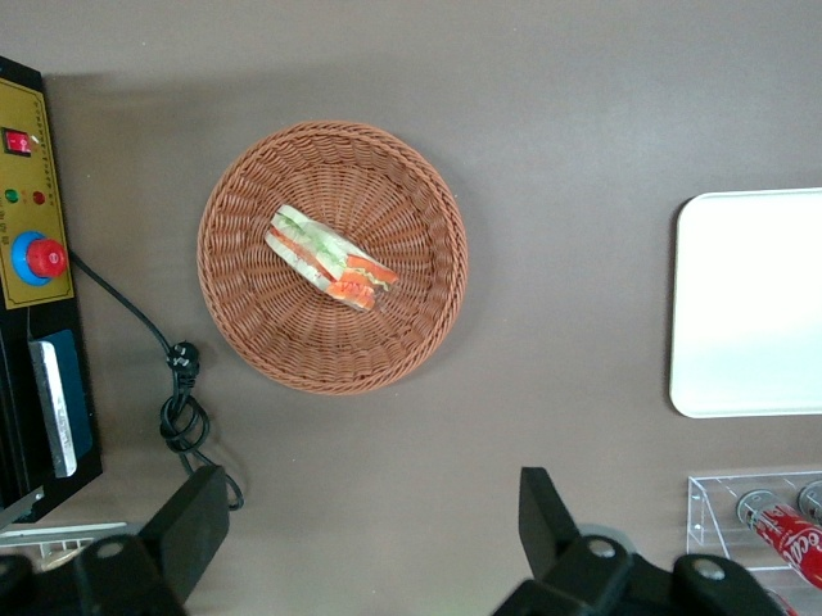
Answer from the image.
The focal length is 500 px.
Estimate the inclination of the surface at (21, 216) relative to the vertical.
About 4°.
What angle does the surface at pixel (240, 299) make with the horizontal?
About 54°.
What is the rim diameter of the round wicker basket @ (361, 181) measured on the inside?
About 10.8 inches.
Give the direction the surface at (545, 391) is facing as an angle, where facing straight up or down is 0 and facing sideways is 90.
About 0°.
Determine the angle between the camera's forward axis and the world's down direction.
About 9°.
